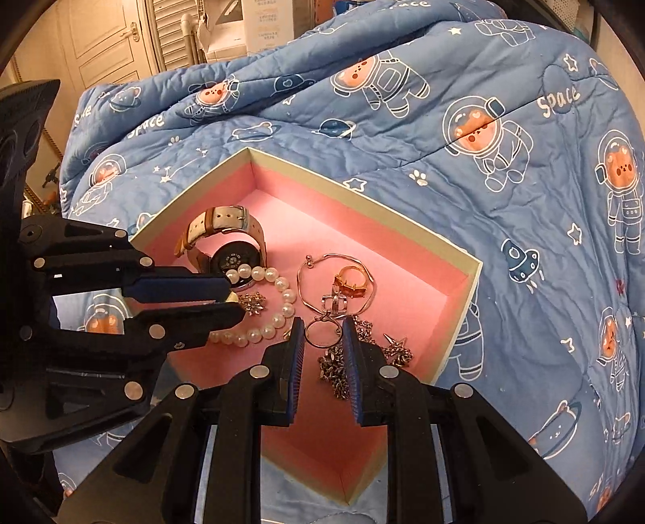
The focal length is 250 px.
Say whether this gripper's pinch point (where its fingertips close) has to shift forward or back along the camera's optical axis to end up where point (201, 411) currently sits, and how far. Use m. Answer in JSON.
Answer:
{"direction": "back", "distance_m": 0.068}

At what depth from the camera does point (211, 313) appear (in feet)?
0.343

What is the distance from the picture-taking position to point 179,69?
0.250m

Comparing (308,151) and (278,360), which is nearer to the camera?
(278,360)

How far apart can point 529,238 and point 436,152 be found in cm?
13.4

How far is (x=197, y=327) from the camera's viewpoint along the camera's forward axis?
0.097m

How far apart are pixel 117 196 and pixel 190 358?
8.80 inches

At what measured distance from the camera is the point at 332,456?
11.1 centimetres

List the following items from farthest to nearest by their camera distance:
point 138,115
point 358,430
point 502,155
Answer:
1. point 138,115
2. point 502,155
3. point 358,430

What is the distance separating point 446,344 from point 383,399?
0.180 feet

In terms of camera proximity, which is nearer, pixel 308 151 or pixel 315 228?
pixel 315 228

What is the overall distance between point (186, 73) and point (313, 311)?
1.247 feet

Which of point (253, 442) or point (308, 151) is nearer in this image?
point (253, 442)

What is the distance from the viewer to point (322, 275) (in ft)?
0.577

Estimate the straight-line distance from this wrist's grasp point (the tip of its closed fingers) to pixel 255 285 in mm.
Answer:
66

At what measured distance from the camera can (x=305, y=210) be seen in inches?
7.99

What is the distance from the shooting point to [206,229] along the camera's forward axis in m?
0.127

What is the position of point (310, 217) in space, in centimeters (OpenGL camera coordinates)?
(-1.0, 3.5, -20.4)

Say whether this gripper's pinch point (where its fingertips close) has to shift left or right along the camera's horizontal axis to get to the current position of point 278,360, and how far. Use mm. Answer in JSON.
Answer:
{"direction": "left", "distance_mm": 18}

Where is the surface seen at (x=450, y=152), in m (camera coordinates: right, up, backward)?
(0.132, 0.110, -0.213)

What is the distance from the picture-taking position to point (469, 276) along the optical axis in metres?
0.136

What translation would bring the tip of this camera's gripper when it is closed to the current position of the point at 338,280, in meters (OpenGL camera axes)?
(0.010, 0.022, -0.038)

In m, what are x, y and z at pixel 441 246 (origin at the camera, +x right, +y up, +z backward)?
(0.073, 0.008, -0.140)

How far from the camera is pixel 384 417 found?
0.066 m

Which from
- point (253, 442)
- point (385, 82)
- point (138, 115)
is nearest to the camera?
point (253, 442)

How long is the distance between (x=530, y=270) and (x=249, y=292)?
9.92 inches
